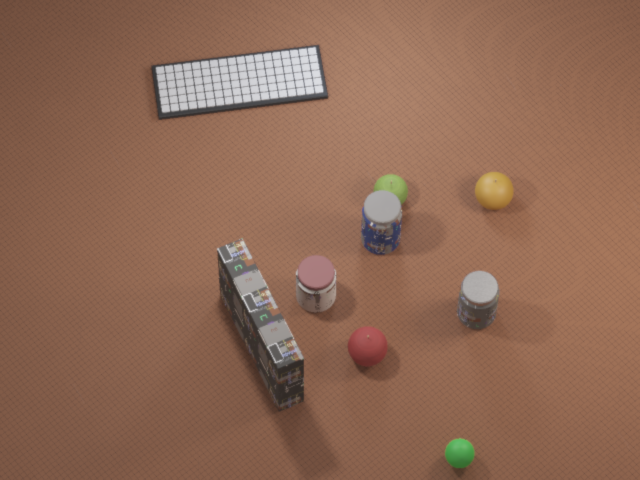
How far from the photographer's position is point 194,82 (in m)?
5.098

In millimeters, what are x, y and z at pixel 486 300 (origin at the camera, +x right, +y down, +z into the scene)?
(325, 118, 4745)

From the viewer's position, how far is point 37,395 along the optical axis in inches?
187.71

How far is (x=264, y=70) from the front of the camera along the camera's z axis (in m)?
5.110

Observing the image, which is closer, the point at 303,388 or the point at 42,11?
the point at 303,388

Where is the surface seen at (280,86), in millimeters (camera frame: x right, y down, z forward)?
(-83, -322, 5091)

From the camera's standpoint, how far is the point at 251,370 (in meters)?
4.797

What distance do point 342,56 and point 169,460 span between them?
989 millimetres

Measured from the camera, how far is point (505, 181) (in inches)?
193.98

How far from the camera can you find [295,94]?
508.2 cm

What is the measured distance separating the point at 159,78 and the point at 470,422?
100.3 cm

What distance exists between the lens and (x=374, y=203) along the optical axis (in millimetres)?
4822

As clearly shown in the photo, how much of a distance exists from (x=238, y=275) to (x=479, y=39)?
33.81 inches

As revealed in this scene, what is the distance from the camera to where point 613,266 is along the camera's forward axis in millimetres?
4912

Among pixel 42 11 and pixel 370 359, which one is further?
pixel 42 11

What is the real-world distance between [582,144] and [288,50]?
0.651m
